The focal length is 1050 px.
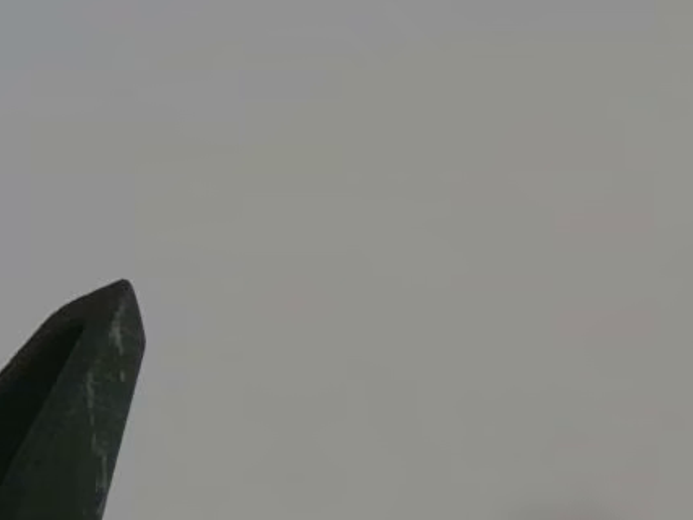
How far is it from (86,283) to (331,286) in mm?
60

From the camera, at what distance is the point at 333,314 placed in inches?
9.47

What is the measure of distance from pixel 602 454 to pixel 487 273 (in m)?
0.06

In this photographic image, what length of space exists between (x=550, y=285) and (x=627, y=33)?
0.11m

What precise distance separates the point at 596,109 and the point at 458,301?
79 mm

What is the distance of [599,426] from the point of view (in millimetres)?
207

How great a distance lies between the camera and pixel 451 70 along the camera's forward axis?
305mm

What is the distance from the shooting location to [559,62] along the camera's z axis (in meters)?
0.30

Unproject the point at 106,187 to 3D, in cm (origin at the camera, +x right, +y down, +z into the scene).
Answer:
(-6.2, -1.8, 28.6)

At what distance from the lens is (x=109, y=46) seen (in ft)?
1.11

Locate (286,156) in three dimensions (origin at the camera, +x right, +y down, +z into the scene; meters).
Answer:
(-0.015, -0.027, 0.286)

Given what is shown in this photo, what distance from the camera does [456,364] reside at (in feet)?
0.74

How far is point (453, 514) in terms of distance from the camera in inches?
7.77

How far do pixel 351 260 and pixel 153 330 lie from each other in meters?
0.05

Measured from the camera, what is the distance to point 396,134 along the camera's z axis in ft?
0.94

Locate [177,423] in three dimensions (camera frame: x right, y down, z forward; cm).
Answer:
(-3.5, 3.5, 22.4)

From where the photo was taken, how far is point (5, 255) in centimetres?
27.2

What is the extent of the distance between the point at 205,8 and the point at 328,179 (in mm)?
101
